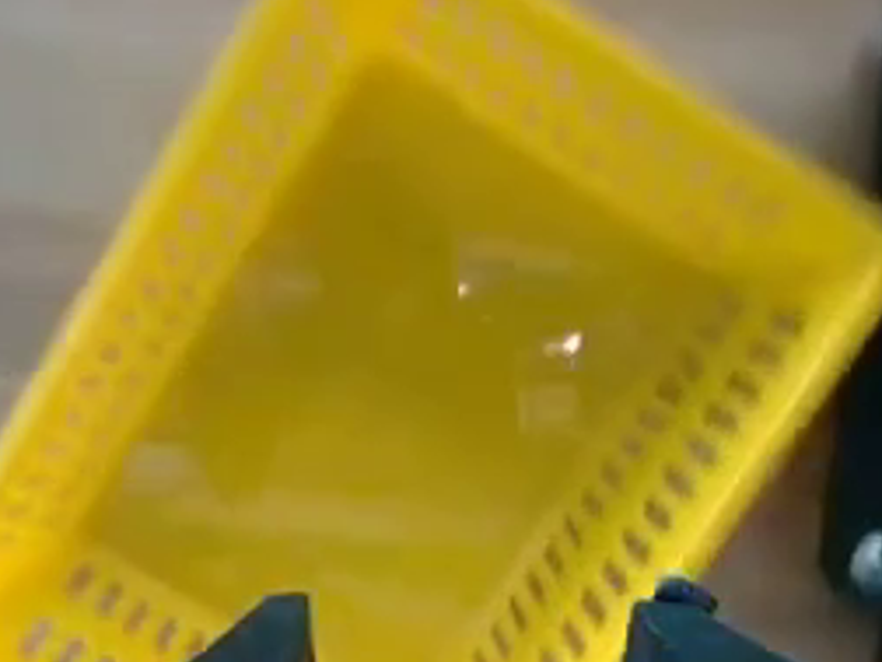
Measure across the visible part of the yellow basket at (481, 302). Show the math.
Physical size ≈ 11.6 cm
Opposite edges: (114, 250), (658, 574)
Size in the image = sqrt((658 - 114)^2 + (574 - 250)^2) = 633 px
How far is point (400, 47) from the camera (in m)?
0.23
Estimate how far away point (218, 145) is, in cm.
19.6
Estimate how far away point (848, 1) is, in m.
0.24
